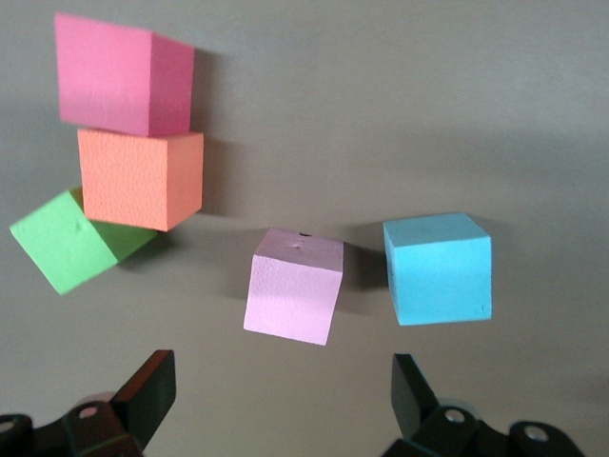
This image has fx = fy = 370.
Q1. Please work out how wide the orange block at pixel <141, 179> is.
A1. 0.08m

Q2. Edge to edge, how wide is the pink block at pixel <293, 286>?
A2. 0.06m

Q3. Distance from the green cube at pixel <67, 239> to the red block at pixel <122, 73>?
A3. 0.12m

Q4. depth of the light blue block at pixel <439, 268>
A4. 0.24m

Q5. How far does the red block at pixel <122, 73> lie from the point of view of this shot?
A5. 0.22m

